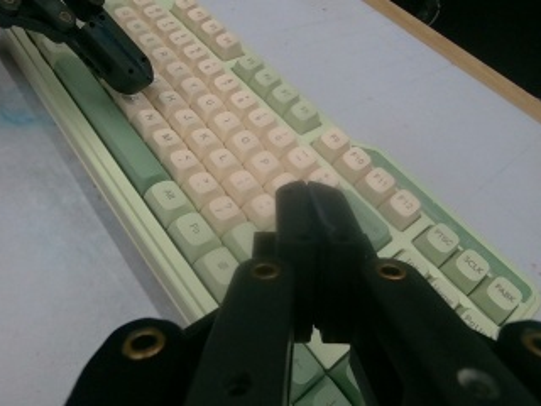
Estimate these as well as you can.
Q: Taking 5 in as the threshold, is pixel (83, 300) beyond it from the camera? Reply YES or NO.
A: YES.
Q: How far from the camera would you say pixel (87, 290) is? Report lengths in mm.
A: The camera is 176 mm from pixel (87, 290).
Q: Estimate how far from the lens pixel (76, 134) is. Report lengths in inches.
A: Its depth is about 8.2 in.
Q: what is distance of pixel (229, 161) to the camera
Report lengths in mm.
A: 203 mm, roughly.
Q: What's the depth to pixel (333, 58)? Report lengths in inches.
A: It's 14.1 in away.
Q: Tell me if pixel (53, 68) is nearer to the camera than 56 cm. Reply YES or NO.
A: YES.
